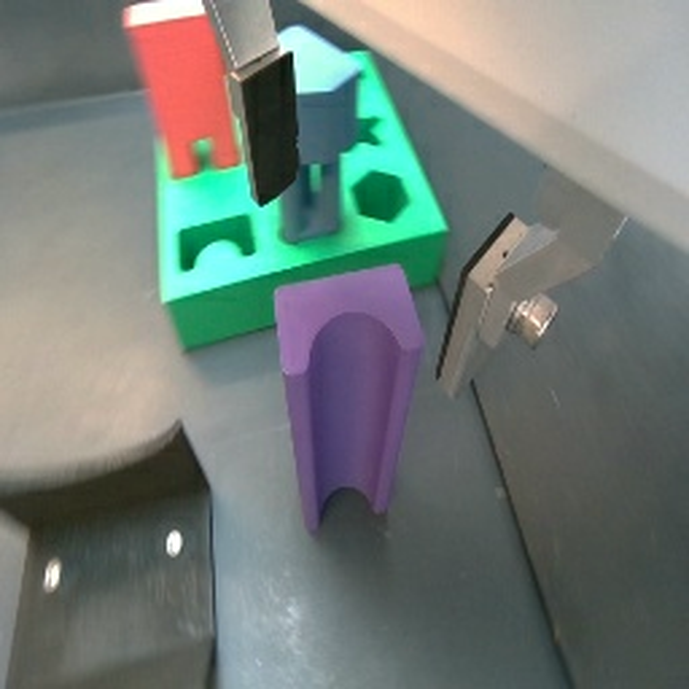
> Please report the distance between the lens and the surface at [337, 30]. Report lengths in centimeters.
approx. 53.8 centimeters
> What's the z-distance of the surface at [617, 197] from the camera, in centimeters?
approx. 6.5 centimeters
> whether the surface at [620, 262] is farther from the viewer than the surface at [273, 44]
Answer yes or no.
yes
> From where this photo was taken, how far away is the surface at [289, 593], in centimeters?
approx. 27.0 centimeters
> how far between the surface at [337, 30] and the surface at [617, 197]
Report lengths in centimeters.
approx. 55.5 centimeters
